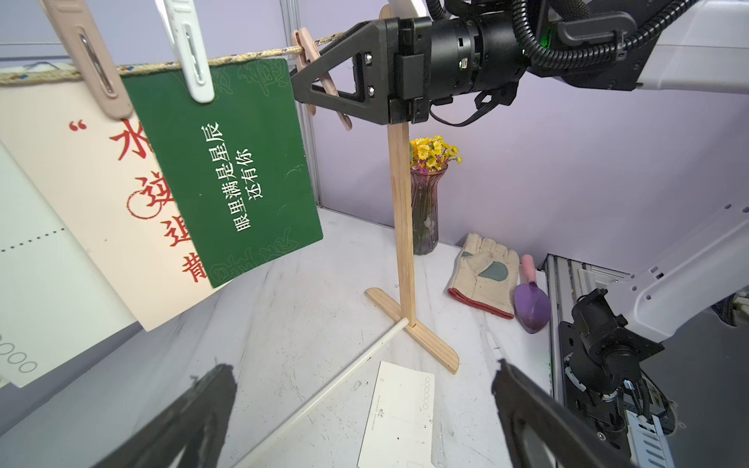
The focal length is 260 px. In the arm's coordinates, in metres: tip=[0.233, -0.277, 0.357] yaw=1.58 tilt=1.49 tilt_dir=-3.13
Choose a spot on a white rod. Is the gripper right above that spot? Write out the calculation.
White rod: pixel (341, 377)
Going straight down, the gripper lands: below the picture
Error right in the picture ≈ -0.053 m
Error up in the picture ≈ 0.196 m
Picture right, in the arm's axes = (cos(yaw), sin(yaw)) = (cos(1.58), sin(1.58)) = (-0.009, 1.000)
Picture up, in the arm's axes = (-sin(yaw), cos(yaw)) = (-1.000, -0.009)
Move = error right · picture right + error up · picture up = -0.053 · (-0.009, 1.000) + 0.196 · (-1.000, -0.009) = (-0.196, -0.055) m
New position = tip + move = (0.233, -0.277) + (-0.196, -0.055) = (0.037, -0.332) m
Length of the move = √((-0.196)² + (-0.055)²) = 0.204 m
Lined up (within 0.02 m)? 0.204 ≥ 0.02, so no
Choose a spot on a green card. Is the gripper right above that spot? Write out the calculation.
Green card: pixel (227, 147)
Going straight down, the gripper lands: below the picture
Error right in the picture ≈ -0.106 m
Error up in the picture ≈ 0.147 m
Picture right, in the arm's axes = (cos(yaw), sin(yaw)) = (cos(1.58), sin(1.58)) = (-0.009, 1.000)
Picture up, in the arm's axes = (-sin(yaw), cos(yaw)) = (-1.000, -0.009)
Move = error right · picture right + error up · picture up = -0.106 · (-0.009, 1.000) + 0.147 · (-1.000, -0.009) = (-0.146, -0.107) m
New position = tip + move = (0.233, -0.277) + (-0.146, -0.107) = (0.087, -0.384) m
Length of the move = √((-0.146)² + (-0.107)²) = 0.181 m
Lined up (within 0.02 m)? 0.181 ≥ 0.02, so no
